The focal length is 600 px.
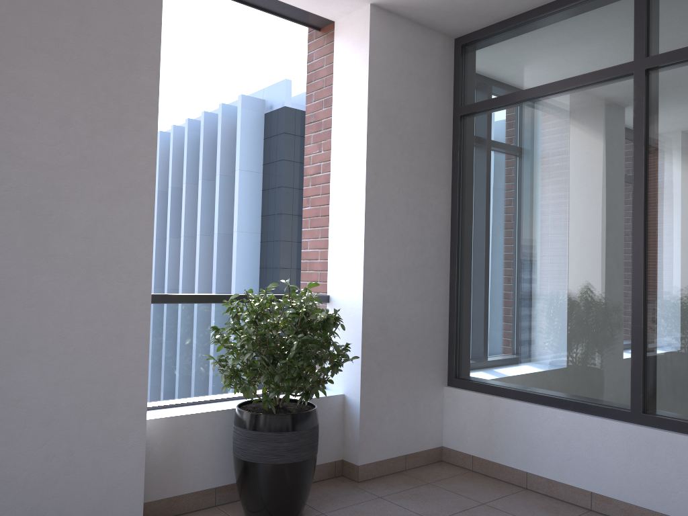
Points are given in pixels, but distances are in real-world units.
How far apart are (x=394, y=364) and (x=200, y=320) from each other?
124 centimetres

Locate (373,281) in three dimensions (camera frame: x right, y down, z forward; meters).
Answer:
(0.18, 0.15, 3.64)

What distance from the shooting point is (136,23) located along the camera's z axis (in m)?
2.73

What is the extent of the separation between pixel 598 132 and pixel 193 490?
290cm

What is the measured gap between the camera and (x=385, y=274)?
371 centimetres

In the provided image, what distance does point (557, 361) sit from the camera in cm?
346

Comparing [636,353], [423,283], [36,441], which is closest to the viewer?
[36,441]

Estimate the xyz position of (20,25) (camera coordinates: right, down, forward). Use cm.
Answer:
(-132, -95, 243)

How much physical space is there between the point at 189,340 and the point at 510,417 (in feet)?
6.43

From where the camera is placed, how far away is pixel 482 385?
383 centimetres

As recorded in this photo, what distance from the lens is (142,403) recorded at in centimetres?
273

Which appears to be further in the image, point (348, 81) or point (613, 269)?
point (348, 81)

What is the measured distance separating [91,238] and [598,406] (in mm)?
2713

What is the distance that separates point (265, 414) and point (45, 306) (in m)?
1.10

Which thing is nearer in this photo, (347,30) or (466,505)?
(466,505)

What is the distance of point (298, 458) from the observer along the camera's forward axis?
9.49ft

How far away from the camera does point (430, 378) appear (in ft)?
13.0

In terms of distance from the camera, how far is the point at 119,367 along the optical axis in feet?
8.76

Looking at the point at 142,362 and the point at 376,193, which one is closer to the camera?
the point at 142,362

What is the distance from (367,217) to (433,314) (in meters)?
0.85

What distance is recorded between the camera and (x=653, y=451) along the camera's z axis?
9.75 ft

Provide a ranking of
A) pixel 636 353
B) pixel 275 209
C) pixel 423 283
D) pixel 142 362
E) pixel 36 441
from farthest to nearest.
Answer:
pixel 275 209 > pixel 423 283 > pixel 636 353 > pixel 142 362 > pixel 36 441

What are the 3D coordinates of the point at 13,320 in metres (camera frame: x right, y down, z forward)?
(-1.33, 0.25, 2.40)
